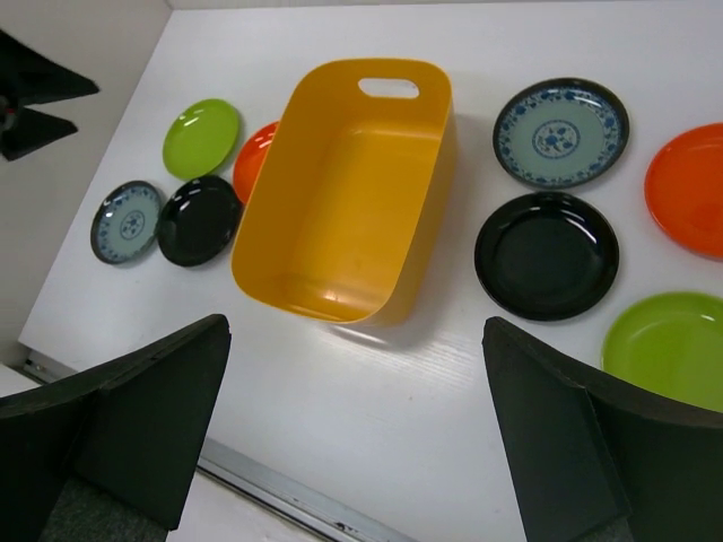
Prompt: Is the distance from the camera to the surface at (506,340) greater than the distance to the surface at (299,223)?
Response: No

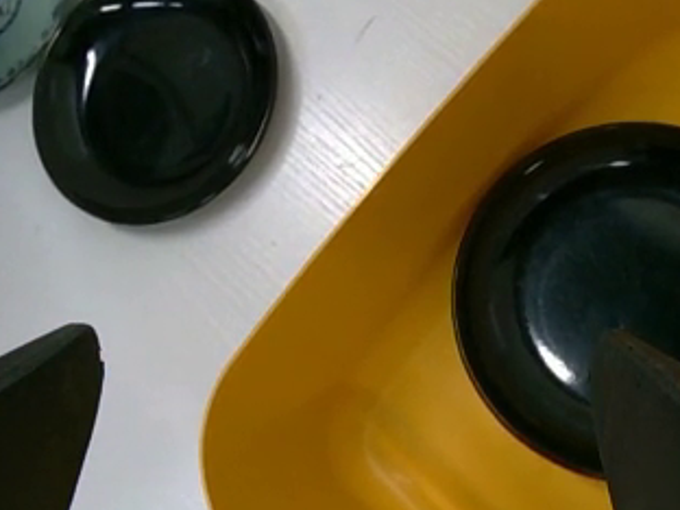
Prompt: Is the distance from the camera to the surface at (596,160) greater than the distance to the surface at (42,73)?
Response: No

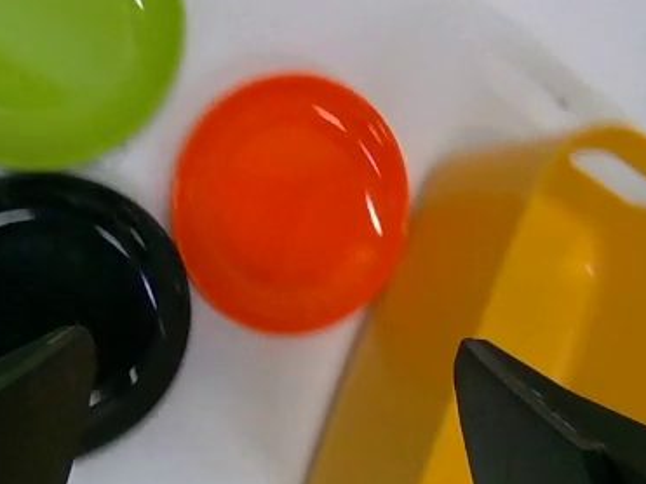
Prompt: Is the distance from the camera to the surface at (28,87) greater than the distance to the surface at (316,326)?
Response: No

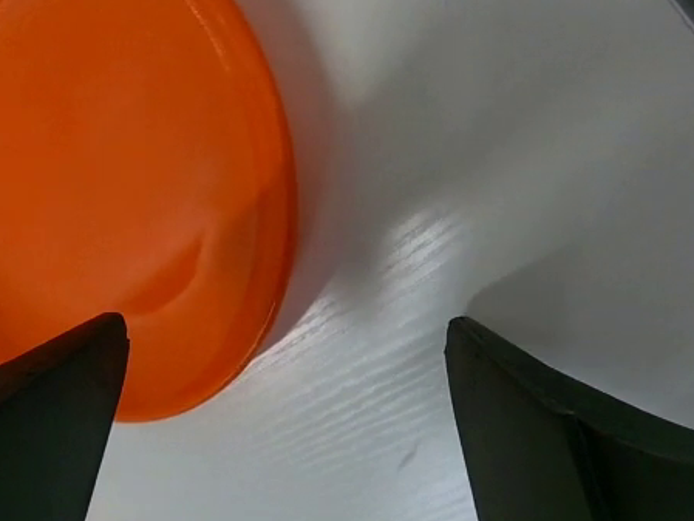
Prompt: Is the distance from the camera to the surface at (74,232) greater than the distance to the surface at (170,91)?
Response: Yes

